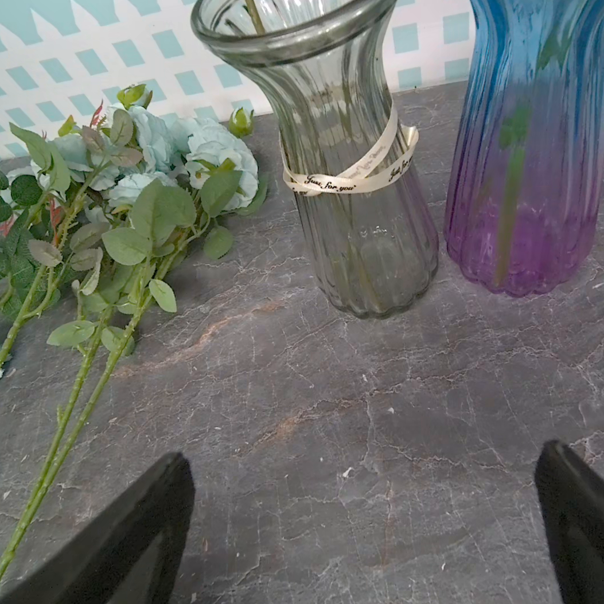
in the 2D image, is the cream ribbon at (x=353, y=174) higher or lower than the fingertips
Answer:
higher
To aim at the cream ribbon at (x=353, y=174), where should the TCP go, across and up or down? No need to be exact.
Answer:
left by 0 centimeters, up by 3 centimeters
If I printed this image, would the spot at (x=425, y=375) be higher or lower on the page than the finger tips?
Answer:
higher
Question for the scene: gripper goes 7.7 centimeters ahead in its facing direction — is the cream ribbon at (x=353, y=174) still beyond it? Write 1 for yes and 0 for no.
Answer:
1
